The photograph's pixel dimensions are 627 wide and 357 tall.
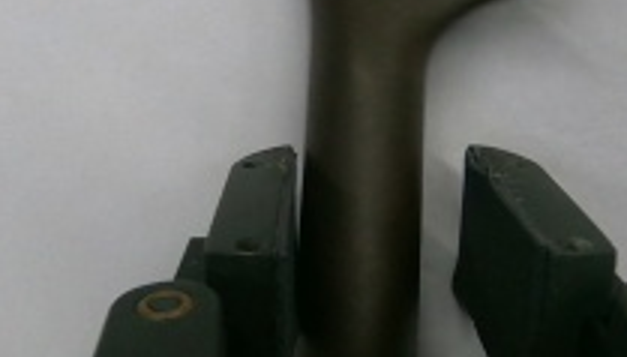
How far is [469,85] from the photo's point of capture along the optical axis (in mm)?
113

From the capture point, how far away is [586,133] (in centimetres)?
11.0

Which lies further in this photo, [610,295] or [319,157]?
[319,157]

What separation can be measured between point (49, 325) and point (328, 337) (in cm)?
5.2

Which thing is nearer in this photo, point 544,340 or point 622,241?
point 544,340

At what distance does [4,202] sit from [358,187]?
6.4 centimetres

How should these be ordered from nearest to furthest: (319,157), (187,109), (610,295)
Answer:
(610,295) < (319,157) < (187,109)

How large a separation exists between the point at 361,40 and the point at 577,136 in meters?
0.042

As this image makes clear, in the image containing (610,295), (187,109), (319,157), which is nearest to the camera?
(610,295)

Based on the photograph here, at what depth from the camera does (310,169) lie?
0.096m

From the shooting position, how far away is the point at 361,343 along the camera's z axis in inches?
3.47

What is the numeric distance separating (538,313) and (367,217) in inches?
1.09

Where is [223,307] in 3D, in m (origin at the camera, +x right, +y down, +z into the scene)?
(-0.010, 0.015, 0.073)

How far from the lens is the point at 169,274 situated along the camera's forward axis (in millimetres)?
111

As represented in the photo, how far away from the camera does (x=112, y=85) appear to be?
11.7 cm

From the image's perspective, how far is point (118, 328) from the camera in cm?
6.6

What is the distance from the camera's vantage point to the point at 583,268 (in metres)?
0.071

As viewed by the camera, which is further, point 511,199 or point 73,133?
point 73,133

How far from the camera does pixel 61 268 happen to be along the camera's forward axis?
112 millimetres

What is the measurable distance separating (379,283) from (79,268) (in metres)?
0.054

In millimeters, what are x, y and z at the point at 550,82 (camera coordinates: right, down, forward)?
(41, -17, 112)

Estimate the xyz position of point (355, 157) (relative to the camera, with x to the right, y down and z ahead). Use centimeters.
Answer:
(0.6, -0.3, 9.3)

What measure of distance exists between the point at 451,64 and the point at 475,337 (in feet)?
0.154
